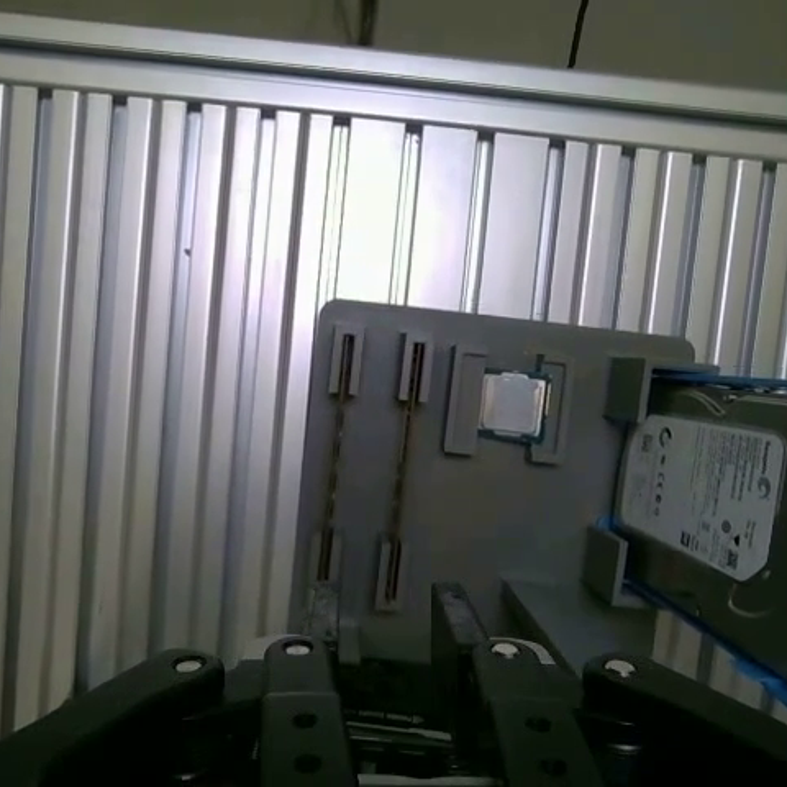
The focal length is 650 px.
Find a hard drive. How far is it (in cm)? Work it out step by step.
Pixel: (725, 510)
Endpoints: (739, 391), (739, 651)
Apparent size = 651 − 391 = 260 px
Real size ≈ 10.2 cm
Distance = focal length × real size / apparent size = 650 × 10.2 / 260 = 25.5 cm
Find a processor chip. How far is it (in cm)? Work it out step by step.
Pixel: (515, 405)
Endpoints: (481, 401), (545, 410)
Apparent size = √((545 − 481)² + (410 − 401)²) = 65 px
Real size ≈ 3.3 cm
Distance = focal length × real size / apparent size = 650 × 3.3 / 65 = 33.0 cm
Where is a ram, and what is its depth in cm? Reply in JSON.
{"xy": [335, 469], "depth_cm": 34.9}
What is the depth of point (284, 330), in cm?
35.2
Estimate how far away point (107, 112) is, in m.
0.342
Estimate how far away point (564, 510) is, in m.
0.355
